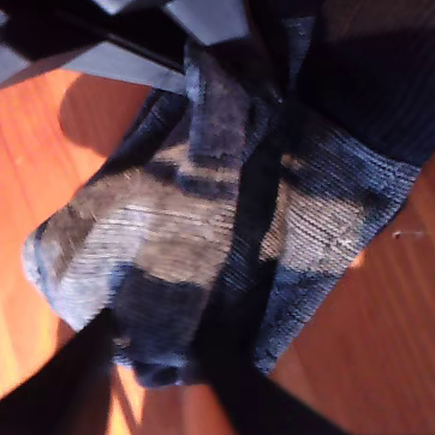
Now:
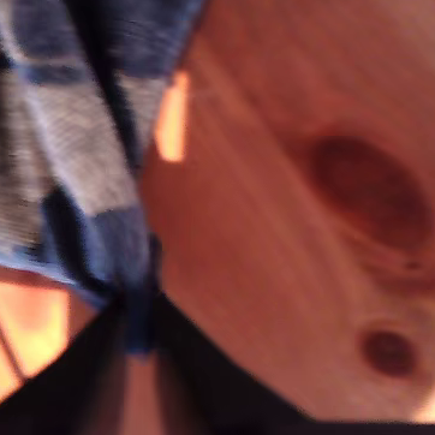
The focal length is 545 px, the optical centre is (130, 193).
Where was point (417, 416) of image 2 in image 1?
out of view
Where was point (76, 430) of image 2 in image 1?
on the gripper
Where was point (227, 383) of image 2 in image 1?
on the gripper
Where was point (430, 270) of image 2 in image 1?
out of view
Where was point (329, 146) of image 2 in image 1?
out of view
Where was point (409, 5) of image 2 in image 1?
out of view
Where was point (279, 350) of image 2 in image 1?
out of view
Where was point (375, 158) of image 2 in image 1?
out of view
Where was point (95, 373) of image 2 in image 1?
on the gripper
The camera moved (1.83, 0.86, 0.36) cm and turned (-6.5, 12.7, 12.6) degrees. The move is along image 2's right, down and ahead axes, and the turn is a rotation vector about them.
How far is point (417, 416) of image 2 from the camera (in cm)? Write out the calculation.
Match in image 1: out of view, so can't triangulate
Depth ≈ 13.8 cm
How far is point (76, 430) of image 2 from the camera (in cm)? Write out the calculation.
Match in image 1: it moves with the camera, so can't triangulate
Depth ≈ 7.3 cm
